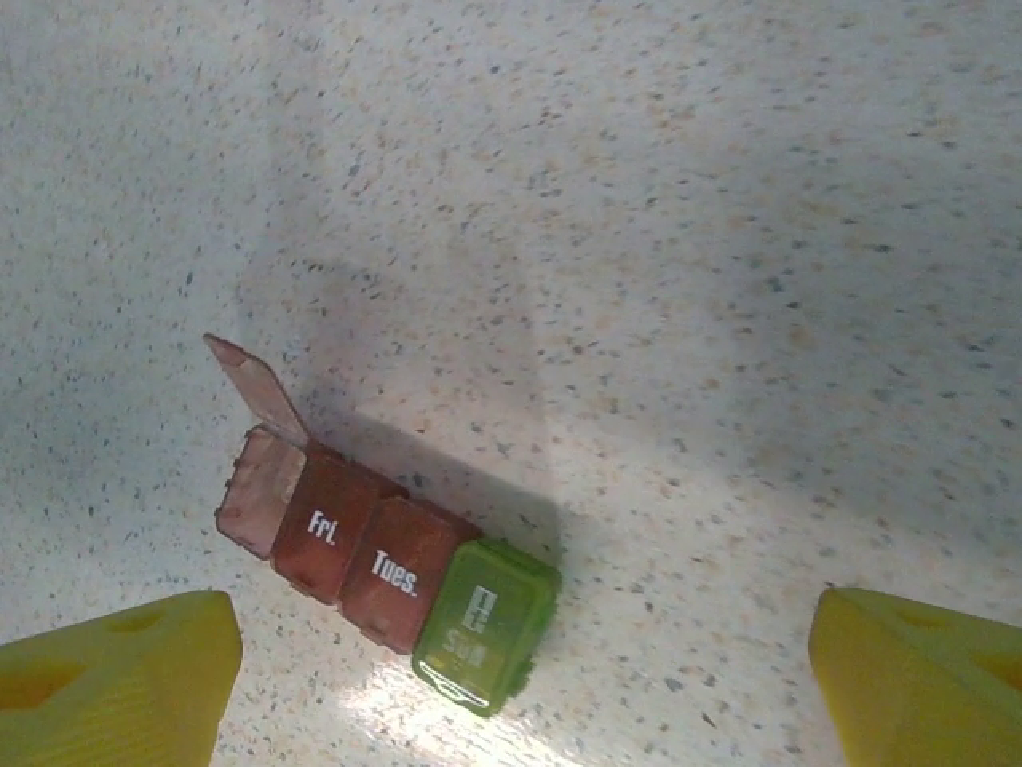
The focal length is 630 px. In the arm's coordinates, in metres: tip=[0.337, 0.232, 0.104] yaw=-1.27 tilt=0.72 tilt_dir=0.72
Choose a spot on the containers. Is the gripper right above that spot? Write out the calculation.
Containers: pixel (388, 579)
Going straight down, the gripper lands at: (633, 567)
Gap right in the picture: about -0.066 m
Gap up in the picture: about -0.003 m
Picture right, in the arm's axes = (cos(yaw), sin(yaw)) = (cos(-1.27), sin(-1.27)) = (0.296, -0.955)
Picture up, in the arm's axes = (-sin(yaw), cos(yaw)) = (0.955, 0.296)
Move = gap right * picture right + gap up * picture up = -0.066 * (0.296, -0.955) + (-0.003) * (0.955, 0.296) = (-0.022, 0.062) m
New position = tip + move = (0.337, 0.232) + (-0.022, 0.062) = (0.315, 0.294) m
Length of the move = sqrt((-0.022)^2 + 0.062^2) = 0.066 m
Lined up (within 0.02 m)? 0.066 >= 0.02, so no
